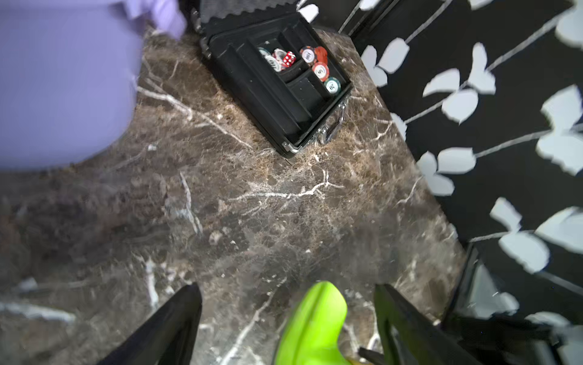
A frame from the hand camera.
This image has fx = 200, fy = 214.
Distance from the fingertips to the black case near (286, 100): 32.5 centimetres.
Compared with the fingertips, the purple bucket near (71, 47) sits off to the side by 10.9 centimetres to the left.
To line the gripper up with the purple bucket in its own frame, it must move 9.6 centimetres up.
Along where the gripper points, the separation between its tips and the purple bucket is 5.8 centimetres.
